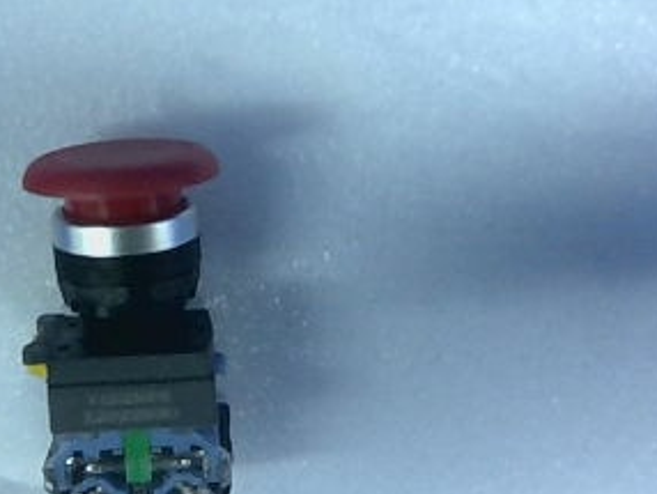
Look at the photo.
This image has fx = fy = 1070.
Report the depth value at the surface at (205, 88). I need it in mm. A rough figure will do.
228
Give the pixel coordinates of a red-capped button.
(127, 345)
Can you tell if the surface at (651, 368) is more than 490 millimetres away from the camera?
no
